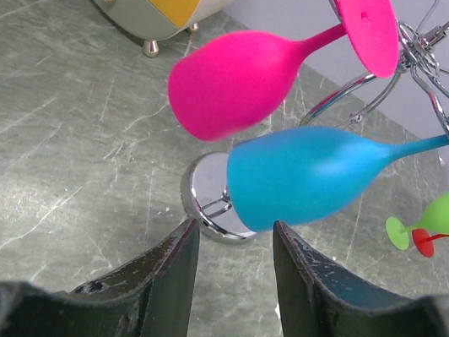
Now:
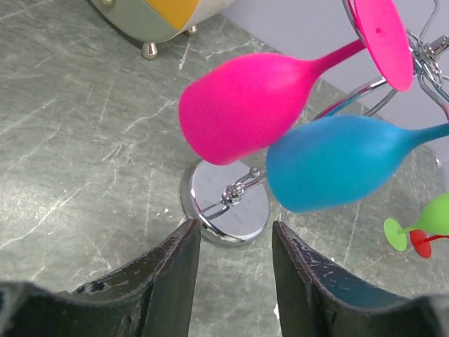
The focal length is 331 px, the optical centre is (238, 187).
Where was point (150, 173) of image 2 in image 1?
[151, 172]
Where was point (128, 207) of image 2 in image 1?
[129, 206]
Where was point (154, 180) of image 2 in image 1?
[155, 178]
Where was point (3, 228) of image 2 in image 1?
[4, 227]
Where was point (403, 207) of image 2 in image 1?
[405, 206]
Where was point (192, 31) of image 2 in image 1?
[194, 29]
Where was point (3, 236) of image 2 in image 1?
[4, 235]
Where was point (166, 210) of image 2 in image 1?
[167, 209]
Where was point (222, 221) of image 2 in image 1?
[223, 219]
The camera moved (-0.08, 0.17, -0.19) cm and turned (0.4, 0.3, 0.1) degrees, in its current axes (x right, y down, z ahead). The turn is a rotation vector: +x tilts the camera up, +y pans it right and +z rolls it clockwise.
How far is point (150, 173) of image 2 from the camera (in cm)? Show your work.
Match in image 1: (151, 172)
Lens distortion: small
Corrected for the turn = (151, 172) rotated by (-0.4, -0.3, -0.1) degrees = (149, 174)
Shift in x = 149 - 150 = -1 px, too small to triangulate
Estimated depth: about 45.7 cm
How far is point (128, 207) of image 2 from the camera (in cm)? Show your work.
Match in image 1: (129, 206)
Lens distortion: small
Corrected for the turn = (129, 206) rotated by (-0.4, -0.3, -0.1) degrees = (127, 209)
Shift in y = 209 - 207 = 2 px, too small to triangulate
Estimated depth: about 42.0 cm
